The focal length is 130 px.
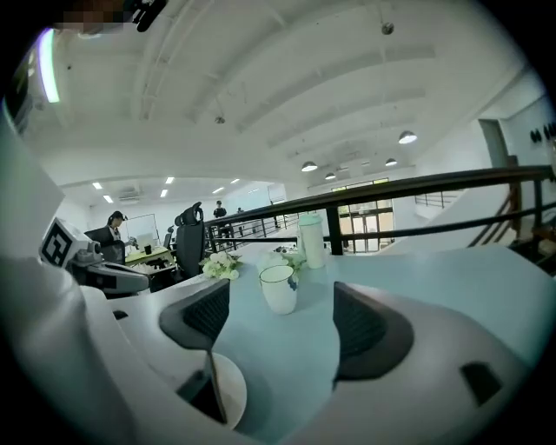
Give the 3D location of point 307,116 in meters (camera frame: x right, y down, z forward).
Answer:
(0.836, -3.021, 3.261)

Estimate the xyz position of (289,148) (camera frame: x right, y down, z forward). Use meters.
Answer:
(0.393, -2.766, 4.744)

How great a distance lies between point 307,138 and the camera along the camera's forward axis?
4228 millimetres

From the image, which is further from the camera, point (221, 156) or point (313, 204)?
point (221, 156)

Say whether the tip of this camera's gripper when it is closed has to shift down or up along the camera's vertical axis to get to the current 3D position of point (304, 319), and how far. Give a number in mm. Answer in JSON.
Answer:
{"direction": "down", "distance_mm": 149}

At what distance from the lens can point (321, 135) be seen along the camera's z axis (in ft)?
13.22

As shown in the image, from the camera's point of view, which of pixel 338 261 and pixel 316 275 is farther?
pixel 338 261

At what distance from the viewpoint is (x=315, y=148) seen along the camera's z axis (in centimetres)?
474.7

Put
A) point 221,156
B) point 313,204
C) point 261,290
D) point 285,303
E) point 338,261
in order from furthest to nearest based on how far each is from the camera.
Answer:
point 221,156, point 313,204, point 338,261, point 261,290, point 285,303

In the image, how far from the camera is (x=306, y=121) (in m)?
3.45

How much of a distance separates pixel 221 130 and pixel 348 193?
3958 millimetres

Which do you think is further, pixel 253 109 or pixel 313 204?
pixel 253 109

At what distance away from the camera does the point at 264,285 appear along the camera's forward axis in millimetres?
247

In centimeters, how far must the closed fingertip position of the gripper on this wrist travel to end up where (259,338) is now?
19.0

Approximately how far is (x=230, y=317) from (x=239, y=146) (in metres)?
4.33

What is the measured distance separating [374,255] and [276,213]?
56.4 cm

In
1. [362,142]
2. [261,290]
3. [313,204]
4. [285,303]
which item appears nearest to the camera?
[285,303]

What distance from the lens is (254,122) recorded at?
3.22m

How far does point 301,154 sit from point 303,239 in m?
5.46

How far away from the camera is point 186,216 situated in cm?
95.7

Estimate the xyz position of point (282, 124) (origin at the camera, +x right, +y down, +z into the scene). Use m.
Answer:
(0.098, -2.920, 3.550)

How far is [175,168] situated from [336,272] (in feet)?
11.39

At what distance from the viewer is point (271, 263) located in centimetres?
37.9

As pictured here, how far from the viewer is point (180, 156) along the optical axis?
2.42 metres

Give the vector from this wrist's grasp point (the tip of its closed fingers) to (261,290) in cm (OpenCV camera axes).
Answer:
(-4.7, 15.7, 25.0)

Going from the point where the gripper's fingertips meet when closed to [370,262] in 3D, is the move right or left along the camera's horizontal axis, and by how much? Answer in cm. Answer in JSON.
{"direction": "right", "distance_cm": 31.2}

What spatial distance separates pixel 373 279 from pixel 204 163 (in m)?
3.74
